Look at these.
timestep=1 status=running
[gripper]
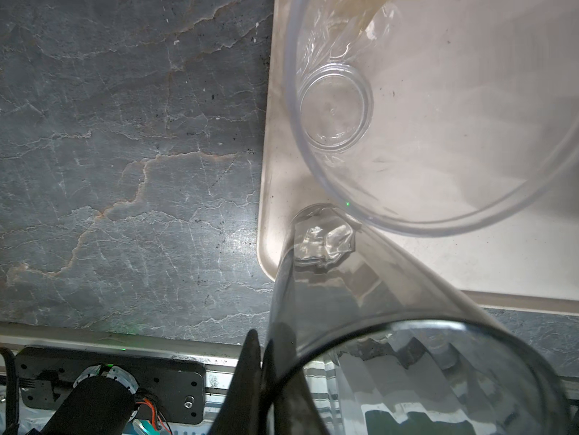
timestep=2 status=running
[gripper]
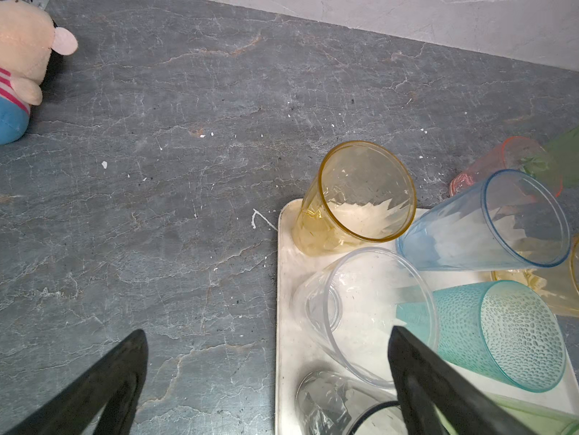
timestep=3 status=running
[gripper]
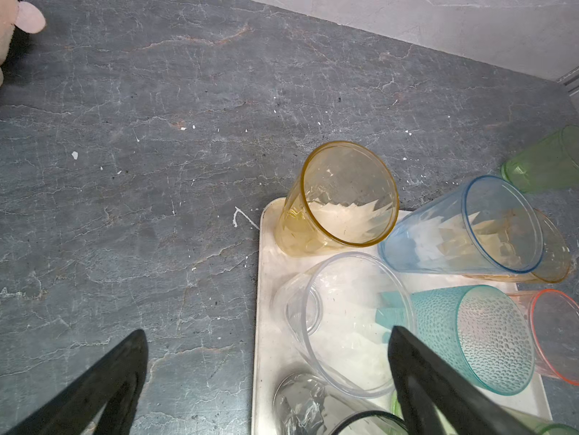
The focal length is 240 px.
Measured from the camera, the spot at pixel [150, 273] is 26.2 cm away.
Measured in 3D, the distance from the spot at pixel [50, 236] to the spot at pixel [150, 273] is 11.1 cm.
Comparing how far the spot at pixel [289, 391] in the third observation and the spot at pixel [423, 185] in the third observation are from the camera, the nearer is the spot at pixel [289, 391] in the third observation.
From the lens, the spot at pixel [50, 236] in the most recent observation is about 24.2 cm away.
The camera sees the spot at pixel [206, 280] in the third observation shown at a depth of 27.7 cm.
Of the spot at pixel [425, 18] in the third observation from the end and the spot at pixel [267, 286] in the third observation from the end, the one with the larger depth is the spot at pixel [267, 286] in the third observation from the end.
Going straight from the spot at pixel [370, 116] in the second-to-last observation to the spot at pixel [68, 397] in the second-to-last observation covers 45.4 cm.
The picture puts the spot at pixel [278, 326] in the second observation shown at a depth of 28.6 cm.
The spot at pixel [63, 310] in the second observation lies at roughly 24.3 cm from the camera.
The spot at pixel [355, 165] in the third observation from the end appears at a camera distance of 20.6 cm.
